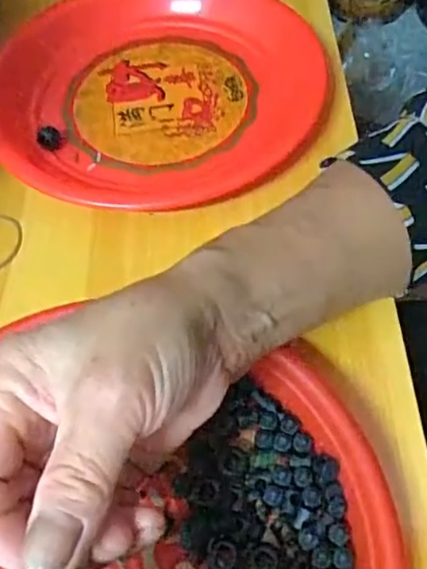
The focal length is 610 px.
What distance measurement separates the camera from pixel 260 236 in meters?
0.26

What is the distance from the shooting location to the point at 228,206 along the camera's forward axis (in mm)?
381

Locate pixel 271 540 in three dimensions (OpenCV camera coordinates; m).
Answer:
(0.025, 0.110, 0.267)

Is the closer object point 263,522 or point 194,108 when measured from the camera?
point 263,522

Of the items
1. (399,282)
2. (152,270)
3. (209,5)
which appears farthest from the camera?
(209,5)

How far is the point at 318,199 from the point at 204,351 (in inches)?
3.94

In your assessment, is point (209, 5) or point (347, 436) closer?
point (347, 436)

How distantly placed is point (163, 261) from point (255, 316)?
14.5 cm

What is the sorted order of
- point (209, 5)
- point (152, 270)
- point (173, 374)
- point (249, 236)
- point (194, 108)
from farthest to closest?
1. point (209, 5)
2. point (194, 108)
3. point (152, 270)
4. point (249, 236)
5. point (173, 374)

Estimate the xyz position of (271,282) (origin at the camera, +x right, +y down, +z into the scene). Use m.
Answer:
(0.024, -0.001, 0.253)

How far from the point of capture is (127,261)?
378mm

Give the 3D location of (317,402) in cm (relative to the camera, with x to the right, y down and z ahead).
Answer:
(4.8, 5.4, 28.0)

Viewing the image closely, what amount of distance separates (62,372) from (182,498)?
10.8 cm

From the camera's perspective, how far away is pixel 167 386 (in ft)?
0.66

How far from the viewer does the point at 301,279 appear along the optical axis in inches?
10.40

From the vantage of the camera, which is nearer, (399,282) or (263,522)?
(263,522)

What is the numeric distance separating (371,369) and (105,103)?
0.843 feet

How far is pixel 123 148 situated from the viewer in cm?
40.2

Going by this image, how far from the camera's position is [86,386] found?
195mm

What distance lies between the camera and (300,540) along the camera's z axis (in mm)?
264

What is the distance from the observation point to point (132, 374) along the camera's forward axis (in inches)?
7.63

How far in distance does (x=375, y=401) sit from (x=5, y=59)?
0.34m

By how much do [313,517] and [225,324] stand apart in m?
0.10
